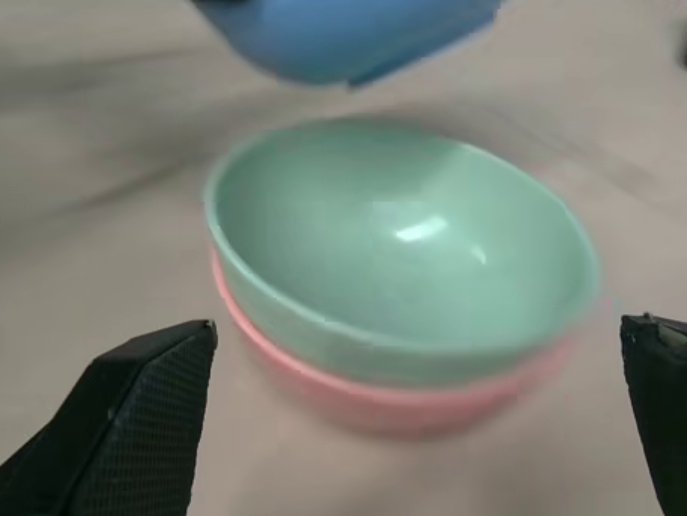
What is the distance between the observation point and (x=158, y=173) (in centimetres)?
32.0

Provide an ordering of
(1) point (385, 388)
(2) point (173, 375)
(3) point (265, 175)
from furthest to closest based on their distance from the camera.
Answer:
(3) point (265, 175)
(1) point (385, 388)
(2) point (173, 375)

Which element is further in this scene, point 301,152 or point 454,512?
point 301,152

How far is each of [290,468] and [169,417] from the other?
134 mm

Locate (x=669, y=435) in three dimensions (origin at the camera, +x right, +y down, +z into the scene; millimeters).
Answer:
(46, 25, 81)

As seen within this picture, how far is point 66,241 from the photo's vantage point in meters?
0.278

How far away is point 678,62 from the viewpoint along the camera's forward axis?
505 mm

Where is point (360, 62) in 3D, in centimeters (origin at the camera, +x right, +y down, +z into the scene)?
(0.7, -8.0, 24.4)

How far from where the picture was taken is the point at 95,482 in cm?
6.0

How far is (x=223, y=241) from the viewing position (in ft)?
0.626

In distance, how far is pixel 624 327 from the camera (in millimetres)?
98

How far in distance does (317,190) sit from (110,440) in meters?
0.206

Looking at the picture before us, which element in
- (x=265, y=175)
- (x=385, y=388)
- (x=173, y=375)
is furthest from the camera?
(x=265, y=175)

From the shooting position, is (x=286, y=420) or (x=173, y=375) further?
(x=286, y=420)

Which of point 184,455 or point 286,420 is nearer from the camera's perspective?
point 184,455

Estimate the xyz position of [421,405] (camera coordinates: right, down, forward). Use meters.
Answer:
(0.024, 0.046, 0.182)

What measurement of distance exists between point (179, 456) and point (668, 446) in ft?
0.226

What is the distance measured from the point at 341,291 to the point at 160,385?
176 mm

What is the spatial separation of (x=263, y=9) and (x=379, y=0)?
0.143ft

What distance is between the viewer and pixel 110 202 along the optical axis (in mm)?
300

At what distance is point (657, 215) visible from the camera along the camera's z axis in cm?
33.4

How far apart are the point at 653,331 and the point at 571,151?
1.041 feet

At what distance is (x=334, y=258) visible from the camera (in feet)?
0.855
